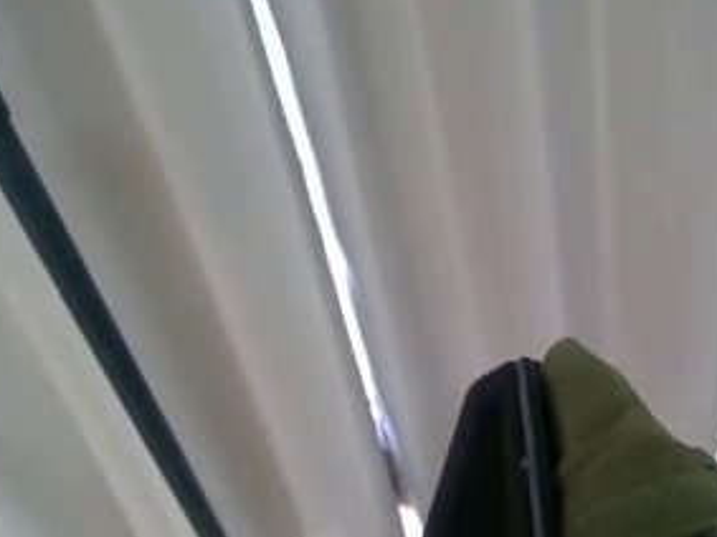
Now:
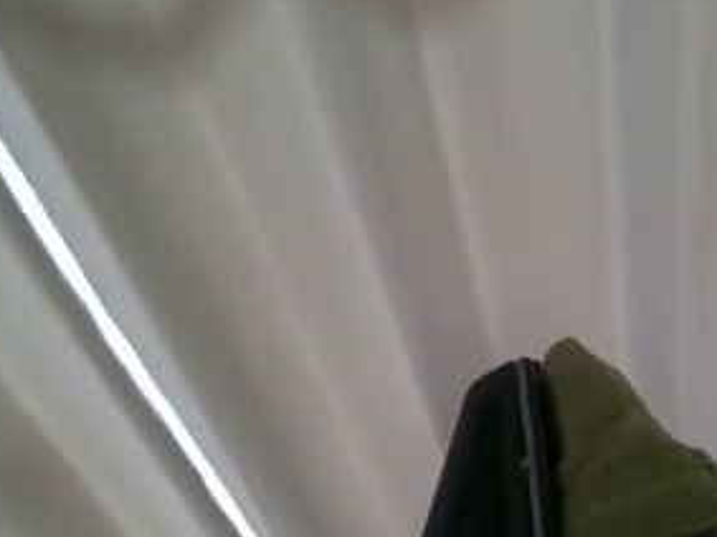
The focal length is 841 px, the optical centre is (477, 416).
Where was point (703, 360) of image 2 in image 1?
out of view
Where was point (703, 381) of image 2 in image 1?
out of view
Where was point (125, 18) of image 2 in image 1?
out of view
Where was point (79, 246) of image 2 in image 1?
out of view
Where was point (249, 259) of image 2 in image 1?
out of view
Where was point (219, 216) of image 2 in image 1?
out of view
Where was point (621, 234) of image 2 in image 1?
out of view
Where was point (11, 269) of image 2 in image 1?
out of view
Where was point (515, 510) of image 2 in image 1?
on the gripper
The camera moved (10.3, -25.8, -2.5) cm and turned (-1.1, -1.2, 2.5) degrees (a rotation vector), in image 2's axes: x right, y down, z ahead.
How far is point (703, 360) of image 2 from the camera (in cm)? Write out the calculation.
Same point in image 1: out of view, so can't triangulate
Depth ≈ 89.3 cm
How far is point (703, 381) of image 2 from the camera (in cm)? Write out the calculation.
Same point in image 1: out of view, so can't triangulate
Depth ≈ 91.5 cm
